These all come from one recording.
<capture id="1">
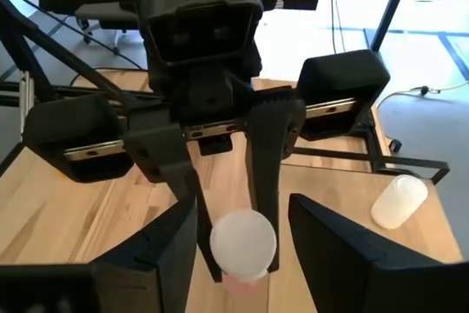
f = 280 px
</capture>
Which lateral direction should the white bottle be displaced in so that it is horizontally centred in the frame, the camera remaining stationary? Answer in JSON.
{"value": "left"}

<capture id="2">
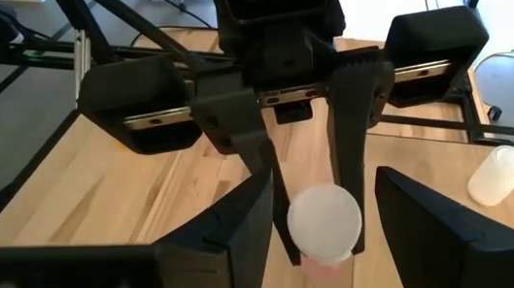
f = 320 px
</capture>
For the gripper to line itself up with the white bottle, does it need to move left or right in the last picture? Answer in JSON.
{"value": "right"}

